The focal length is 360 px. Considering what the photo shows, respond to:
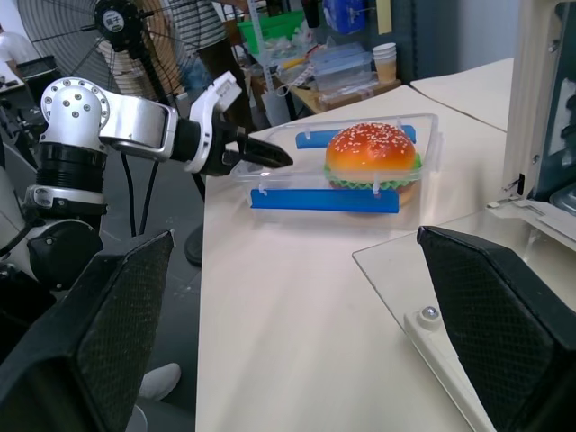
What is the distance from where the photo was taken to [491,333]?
0.227 ft

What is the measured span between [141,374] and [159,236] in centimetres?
3.2

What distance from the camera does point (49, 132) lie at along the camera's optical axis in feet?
1.08

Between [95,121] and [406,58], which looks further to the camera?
[406,58]

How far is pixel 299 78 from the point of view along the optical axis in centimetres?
125.8

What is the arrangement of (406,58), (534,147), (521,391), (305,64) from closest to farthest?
(521,391) < (534,147) < (406,58) < (305,64)

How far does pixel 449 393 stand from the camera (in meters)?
0.20

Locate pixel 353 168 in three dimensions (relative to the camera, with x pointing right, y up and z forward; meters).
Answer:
(0.067, 0.043, 0.336)

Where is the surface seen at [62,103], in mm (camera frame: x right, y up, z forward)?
(-205, 103, 328)

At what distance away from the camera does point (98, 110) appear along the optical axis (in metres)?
0.34

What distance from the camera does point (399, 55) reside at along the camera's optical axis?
102.3cm

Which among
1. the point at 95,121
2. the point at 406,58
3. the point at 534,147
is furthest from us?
the point at 406,58

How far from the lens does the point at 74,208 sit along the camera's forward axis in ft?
1.11

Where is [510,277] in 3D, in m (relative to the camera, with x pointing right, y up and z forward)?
(0.043, -0.012, 0.067)

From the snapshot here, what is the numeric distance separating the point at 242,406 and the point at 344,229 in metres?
0.19

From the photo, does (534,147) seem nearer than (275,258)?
Yes

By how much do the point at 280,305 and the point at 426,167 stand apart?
0.17 metres

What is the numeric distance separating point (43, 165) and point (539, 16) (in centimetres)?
40.9

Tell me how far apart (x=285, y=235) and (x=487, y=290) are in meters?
0.31

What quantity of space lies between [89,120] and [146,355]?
326mm

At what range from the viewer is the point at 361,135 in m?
0.35

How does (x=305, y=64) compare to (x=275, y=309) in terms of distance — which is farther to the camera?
(x=305, y=64)

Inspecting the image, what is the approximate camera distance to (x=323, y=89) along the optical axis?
1.10 metres
